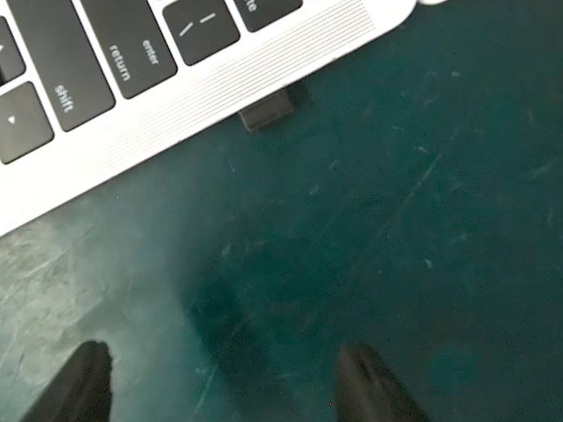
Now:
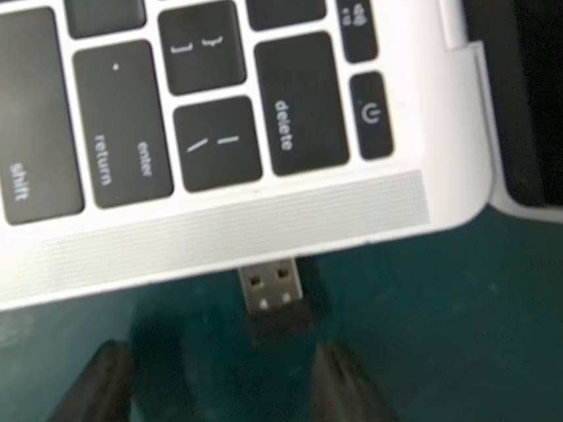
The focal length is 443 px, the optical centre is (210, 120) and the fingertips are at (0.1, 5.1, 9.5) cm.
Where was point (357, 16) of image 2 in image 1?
out of view
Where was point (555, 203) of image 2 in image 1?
out of view
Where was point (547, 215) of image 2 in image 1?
out of view
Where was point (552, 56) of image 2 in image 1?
out of view
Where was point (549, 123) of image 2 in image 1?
out of view
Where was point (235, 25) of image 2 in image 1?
out of view
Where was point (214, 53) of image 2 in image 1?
out of view
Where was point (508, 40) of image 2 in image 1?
out of view
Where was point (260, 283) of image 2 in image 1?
[258, 113]
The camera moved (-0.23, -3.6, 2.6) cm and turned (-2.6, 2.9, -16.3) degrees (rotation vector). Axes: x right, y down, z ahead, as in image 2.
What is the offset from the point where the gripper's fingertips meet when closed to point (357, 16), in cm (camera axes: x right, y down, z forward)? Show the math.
Match in image 1: out of view, so can't triangulate
Estimated depth ≈ 9.2 cm
Right of the camera ≈ 3.0 cm
Down from the camera ≈ -2.0 cm
From the fingertips = (right, down, depth) − fingertips = (3.0, -2.0, 9.2) − (0.1, 5.1, 9.5) = (2.9, -7.1, -0.3) cm
Between the fingers? no
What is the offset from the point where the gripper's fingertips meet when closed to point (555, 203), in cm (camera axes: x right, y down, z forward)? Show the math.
Match in image 1: out of view, so can't triangulate
Estimated depth ≈ 8.3 cm
Right of the camera = (x − centre x) × depth / focal length = (555 − 210) × 8.3 / 443 = 6.5 cm
Down from the camera = (y − centre y) × depth / focal length = (203 − 120) × 8.3 / 443 = 1.6 cm
From the fingertips = (right, down, depth) − fingertips = (6.5, 1.6, 8.3) − (0.1, 5.1, 9.5) = (6.4, -3.5, -1.2) cm
Between the fingers? no
